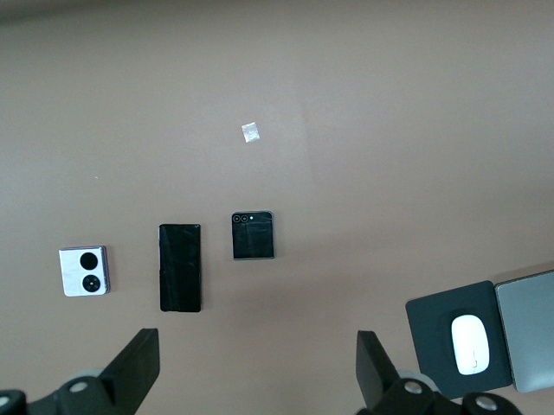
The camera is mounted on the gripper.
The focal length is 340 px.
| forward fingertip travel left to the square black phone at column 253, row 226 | 41.8cm. |
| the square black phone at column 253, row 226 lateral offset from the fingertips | 3.6cm left. |
